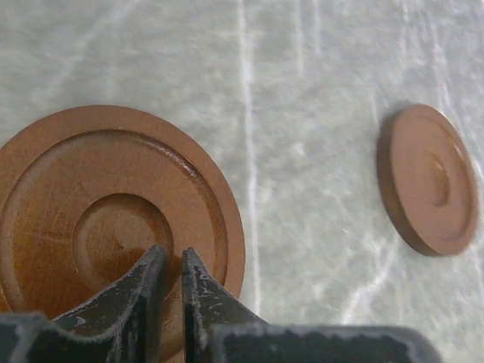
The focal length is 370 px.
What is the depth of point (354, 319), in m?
0.207
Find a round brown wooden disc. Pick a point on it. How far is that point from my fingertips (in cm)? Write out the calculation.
Where the fingertips would meet: pixel (172, 253), depth ~ 14.9 cm
Round brown wooden disc: pixel (427, 181), depth ~ 25.6 cm
Ahead = object depth - fingertip depth = 25.6 - 14.9 = 10.7 cm
Right of the fingertips ~ 17.2 cm
Down from the fingertips ~ -3.7 cm
Total distance = sqrt(ahead**2 + right**2 + down**2) = sqrt(10.7**2 + 17.2**2 + (-3.7)**2) = 20.6 cm
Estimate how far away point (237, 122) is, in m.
0.188
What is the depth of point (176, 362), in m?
0.140
